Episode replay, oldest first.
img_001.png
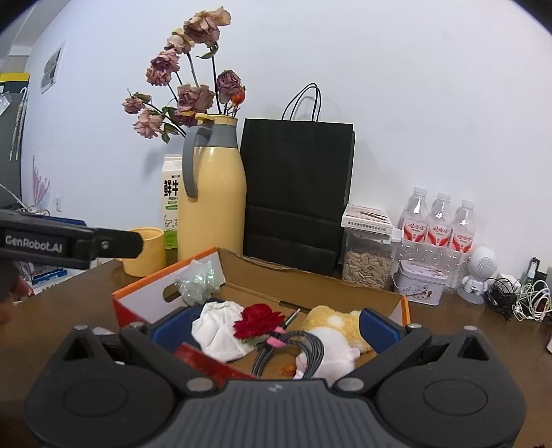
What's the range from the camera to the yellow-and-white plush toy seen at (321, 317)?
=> 29.8 centimeters
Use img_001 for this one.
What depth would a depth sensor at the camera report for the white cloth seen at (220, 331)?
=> 29.1 centimeters
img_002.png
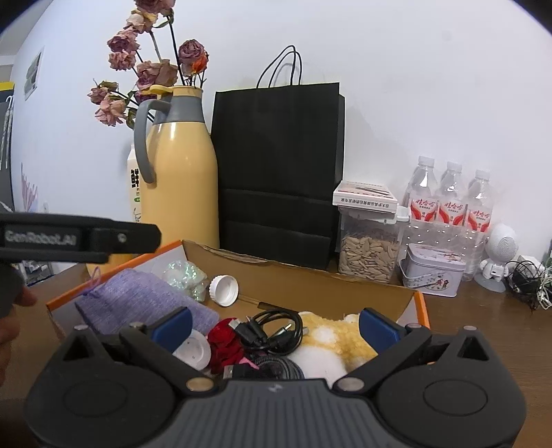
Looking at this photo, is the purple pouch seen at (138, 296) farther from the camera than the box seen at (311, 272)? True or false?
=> False
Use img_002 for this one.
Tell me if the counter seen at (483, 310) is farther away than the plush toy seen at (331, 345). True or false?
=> True
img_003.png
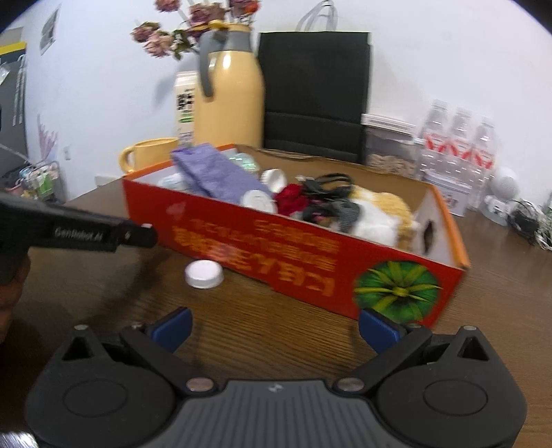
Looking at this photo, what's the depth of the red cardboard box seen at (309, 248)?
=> 17.2 centimeters
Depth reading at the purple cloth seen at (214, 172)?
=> 24.3 centimeters
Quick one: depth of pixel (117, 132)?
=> 85.7 centimeters
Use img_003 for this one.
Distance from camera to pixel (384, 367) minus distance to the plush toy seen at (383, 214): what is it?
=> -16.4 centimeters
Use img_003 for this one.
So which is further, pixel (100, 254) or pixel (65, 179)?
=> Pixel (65, 179)
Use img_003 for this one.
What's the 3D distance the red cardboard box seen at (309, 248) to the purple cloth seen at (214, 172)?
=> 13.4 centimeters
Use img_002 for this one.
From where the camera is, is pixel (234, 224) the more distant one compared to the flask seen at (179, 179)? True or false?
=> True
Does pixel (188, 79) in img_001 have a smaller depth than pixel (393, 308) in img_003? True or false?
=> False
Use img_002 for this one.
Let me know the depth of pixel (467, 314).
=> 31.5 centimeters
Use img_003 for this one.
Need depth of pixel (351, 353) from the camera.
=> 16.1 centimeters
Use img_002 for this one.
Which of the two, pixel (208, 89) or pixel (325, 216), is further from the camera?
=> Pixel (208, 89)
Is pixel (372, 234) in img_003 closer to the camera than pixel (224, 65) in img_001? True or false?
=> True
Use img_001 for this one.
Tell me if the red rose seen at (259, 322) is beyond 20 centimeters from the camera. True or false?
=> True
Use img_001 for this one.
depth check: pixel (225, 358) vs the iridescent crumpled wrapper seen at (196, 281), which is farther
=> The iridescent crumpled wrapper seen at (196, 281)
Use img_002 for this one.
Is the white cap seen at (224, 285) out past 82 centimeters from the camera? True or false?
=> False
